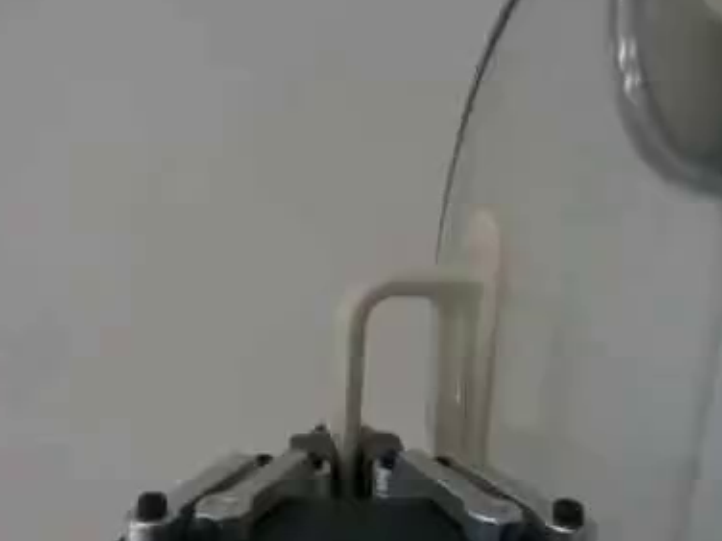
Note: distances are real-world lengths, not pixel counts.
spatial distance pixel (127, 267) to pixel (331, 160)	21.7 cm.
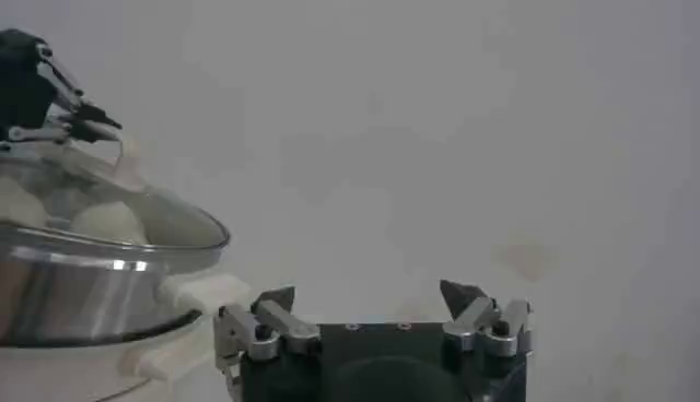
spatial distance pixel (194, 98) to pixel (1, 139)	47.9 cm.
